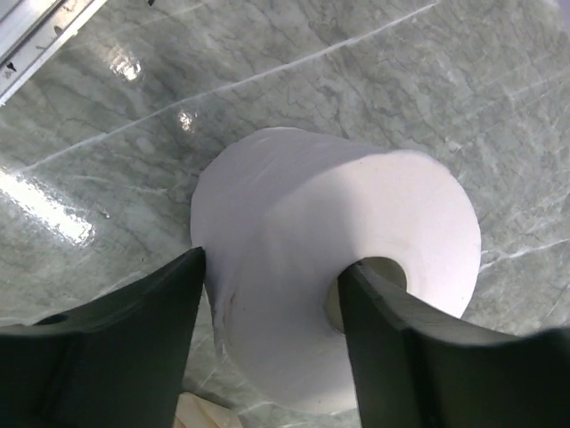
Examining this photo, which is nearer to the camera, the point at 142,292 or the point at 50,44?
the point at 142,292

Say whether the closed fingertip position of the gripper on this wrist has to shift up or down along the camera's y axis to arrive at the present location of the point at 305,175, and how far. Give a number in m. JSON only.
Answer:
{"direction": "up", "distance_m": 0.031}

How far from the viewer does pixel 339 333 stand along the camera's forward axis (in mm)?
132

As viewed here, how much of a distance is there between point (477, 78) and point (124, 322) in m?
0.27

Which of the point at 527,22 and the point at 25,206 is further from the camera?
the point at 527,22

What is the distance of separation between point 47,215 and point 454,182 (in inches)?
7.58

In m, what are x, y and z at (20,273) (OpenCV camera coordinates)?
(-0.139, 0.030, 0.181)

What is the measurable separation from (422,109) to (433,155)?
0.04 meters

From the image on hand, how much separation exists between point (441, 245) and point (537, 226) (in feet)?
0.80

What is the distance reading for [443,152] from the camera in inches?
9.86

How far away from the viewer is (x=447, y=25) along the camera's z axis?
8.67 inches

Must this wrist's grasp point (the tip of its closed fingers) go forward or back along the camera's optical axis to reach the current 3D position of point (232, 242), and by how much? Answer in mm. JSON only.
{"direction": "back", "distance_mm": 29}

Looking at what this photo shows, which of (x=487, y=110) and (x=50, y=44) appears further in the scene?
(x=487, y=110)

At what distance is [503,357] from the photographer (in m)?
0.04

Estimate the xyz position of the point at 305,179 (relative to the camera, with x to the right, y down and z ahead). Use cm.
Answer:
(0.7, -1.2, 11.2)

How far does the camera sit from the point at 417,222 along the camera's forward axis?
0.13 metres

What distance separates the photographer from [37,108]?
0.16 m

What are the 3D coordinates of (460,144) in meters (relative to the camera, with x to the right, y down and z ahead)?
(0.130, -0.052, 0.254)

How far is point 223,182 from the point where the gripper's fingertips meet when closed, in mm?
40

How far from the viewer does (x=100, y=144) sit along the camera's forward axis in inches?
6.91

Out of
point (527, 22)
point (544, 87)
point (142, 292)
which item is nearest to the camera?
point (142, 292)

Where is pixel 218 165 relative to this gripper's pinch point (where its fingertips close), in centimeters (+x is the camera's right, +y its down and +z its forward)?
(-2.8, -4.4, 3.4)

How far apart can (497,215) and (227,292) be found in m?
0.27

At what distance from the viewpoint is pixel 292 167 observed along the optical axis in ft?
0.40

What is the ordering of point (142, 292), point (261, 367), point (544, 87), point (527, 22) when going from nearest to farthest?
point (142, 292), point (261, 367), point (527, 22), point (544, 87)

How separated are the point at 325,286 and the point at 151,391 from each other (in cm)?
6.3

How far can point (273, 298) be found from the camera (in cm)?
11.8
